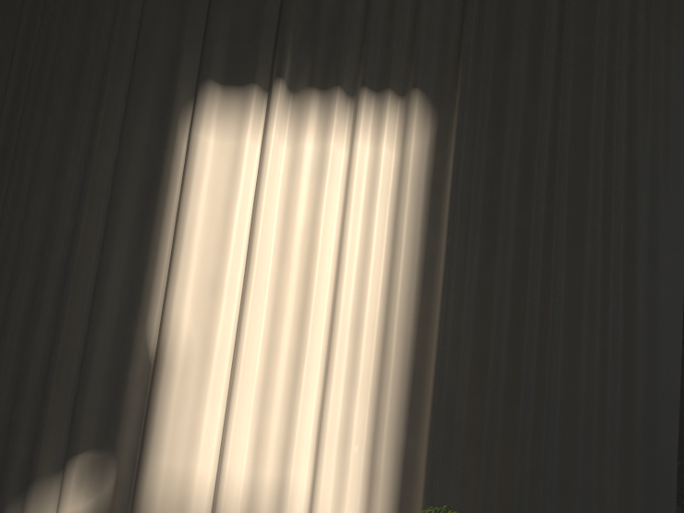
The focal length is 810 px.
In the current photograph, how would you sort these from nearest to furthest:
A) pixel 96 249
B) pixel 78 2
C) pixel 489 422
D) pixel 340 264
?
1. pixel 489 422
2. pixel 340 264
3. pixel 96 249
4. pixel 78 2

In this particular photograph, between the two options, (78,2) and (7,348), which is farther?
(78,2)

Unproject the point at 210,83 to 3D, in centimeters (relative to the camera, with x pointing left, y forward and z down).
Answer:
(100, 641, -129)

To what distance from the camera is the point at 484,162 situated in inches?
235

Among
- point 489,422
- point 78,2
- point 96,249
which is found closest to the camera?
point 489,422

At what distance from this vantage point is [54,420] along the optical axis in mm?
5734

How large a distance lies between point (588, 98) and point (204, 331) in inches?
126

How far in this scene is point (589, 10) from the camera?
6.21 metres

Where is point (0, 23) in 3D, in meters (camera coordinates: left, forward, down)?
(2.74, 6.88, -1.84)

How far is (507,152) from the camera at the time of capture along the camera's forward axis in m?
5.94

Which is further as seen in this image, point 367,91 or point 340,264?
point 367,91

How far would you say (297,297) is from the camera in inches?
229

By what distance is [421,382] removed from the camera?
5.50 meters

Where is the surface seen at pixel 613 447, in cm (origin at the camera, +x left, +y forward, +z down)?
(-177, 518, 124)

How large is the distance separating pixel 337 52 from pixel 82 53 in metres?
2.03

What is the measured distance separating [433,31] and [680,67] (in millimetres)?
1785

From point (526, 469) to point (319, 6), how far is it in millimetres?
3779

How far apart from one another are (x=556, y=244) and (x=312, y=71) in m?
2.24

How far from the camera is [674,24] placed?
610 centimetres

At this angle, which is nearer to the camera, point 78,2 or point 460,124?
point 460,124

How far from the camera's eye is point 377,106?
621 centimetres

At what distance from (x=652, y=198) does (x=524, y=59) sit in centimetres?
139

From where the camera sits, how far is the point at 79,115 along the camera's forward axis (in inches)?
255
